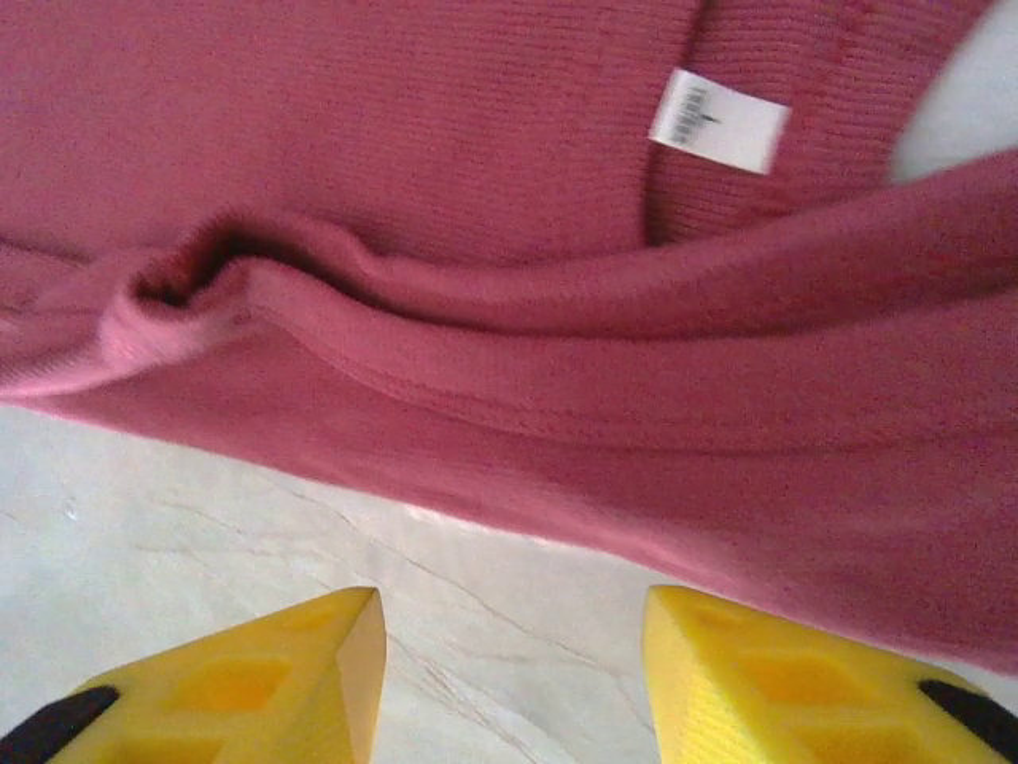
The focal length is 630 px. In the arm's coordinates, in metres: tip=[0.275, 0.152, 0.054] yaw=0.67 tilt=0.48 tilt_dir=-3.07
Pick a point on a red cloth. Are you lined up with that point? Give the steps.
Red cloth: at (477, 239)
Where the gripper would land: (580, 527)
Offset right in the image ≈ -0.024 m
Offset up in the image ≈ 0.056 m
Image right, in the arm's axes = (cos(yaw), sin(yaw)) = (cos(0.67), sin(0.67)) = (0.784, 0.621)
Image up, in the arm's axes = (-sin(yaw), cos(yaw)) = (-0.621, 0.784)
Move = offset right × image right + offset up × image up = -0.024 × (0.784, 0.621) + 0.056 × (-0.621, 0.784) = (-0.054, 0.029) m
Goal = tip + move = (0.275, 0.152) + (-0.054, 0.029) = (0.221, 0.181) m
Length of the move = √((-0.054)² + 0.029²) = 0.061 m
Lined up (within 0.02 m)? 0.061 ≥ 0.02, so no
